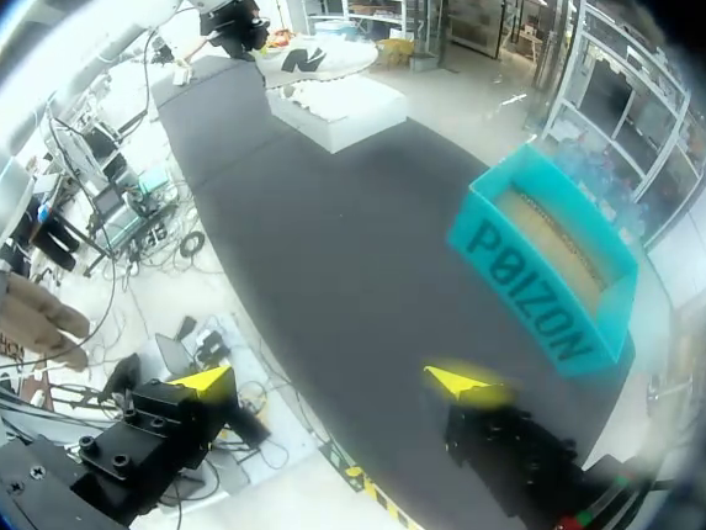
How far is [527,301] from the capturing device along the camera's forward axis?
388 mm

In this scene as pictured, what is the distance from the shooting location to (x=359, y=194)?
1.915ft

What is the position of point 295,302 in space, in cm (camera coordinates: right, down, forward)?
(-10.7, 6.9, 46.9)

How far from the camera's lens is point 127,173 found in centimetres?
155.1

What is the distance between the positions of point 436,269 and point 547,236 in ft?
1.083

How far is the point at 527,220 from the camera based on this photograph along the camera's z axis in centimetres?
53.1

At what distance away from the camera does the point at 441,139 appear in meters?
0.681

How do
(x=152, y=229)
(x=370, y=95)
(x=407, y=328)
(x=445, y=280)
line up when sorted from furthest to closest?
(x=152, y=229), (x=370, y=95), (x=445, y=280), (x=407, y=328)

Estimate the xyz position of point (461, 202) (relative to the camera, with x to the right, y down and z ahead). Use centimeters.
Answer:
(25.7, -14.8, 56.6)

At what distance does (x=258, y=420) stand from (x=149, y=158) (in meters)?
2.961

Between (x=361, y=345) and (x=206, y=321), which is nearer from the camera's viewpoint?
(x=361, y=345)

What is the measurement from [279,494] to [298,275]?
1066 mm

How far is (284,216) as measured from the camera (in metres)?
0.564

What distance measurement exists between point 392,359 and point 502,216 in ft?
0.965

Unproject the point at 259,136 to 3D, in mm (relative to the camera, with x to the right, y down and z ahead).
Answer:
(-294, -421, 730)

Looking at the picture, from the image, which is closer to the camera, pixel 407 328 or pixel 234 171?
pixel 407 328

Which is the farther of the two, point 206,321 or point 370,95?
point 206,321

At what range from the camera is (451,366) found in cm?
40.3

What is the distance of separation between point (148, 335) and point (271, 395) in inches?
37.13

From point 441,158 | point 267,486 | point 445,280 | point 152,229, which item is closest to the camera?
point 445,280

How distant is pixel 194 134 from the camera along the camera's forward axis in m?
0.800

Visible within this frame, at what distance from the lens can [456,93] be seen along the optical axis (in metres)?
2.367

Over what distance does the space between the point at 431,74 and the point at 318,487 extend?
160.16 inches
